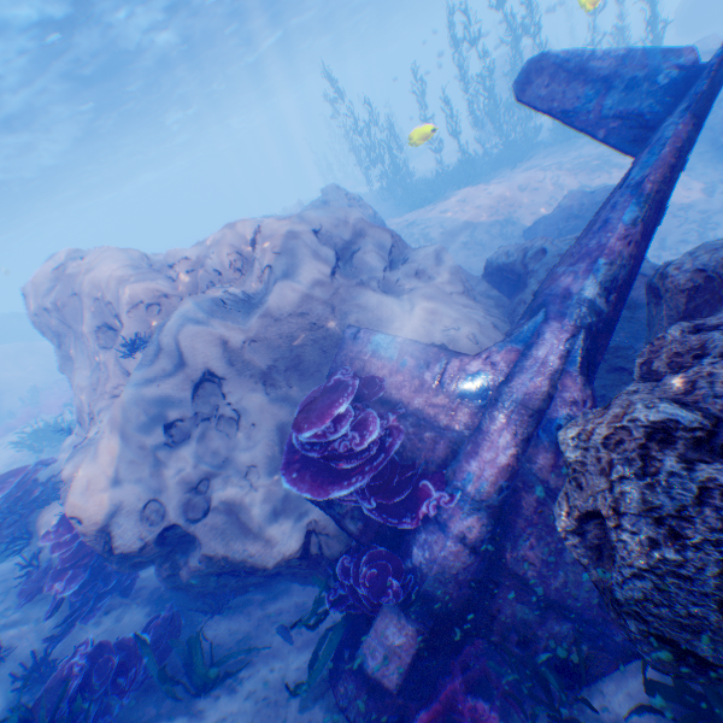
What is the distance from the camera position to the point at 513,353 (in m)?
4.51

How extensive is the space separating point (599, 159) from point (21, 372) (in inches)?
1337

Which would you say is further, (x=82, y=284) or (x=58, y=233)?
(x=58, y=233)

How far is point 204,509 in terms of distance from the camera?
19.4 feet

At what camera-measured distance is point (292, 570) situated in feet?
21.2

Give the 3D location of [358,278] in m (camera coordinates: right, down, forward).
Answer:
(-0.05, -1.53, 7.04)

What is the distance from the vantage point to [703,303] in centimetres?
355

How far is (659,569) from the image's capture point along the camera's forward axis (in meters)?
2.18

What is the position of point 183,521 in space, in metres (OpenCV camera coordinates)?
(-2.68, 2.40, 5.92)

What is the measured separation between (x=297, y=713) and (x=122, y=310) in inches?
324

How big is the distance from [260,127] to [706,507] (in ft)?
261

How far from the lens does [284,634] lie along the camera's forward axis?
6.23 metres

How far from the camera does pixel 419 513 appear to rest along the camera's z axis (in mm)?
4715

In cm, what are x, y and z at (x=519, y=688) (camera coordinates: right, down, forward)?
(179, 368, 441)

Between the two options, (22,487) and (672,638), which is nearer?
(672,638)

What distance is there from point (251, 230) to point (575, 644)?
8642 millimetres

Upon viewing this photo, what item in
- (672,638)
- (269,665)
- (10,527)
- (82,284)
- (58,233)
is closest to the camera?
(672,638)

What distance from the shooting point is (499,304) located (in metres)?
7.89

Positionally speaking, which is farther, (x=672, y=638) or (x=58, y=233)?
(x=58, y=233)

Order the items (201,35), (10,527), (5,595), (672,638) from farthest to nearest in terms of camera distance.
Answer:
(201,35)
(10,527)
(5,595)
(672,638)

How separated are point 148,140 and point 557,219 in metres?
40.0

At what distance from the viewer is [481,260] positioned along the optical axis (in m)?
12.7

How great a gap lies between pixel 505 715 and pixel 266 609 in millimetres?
4119
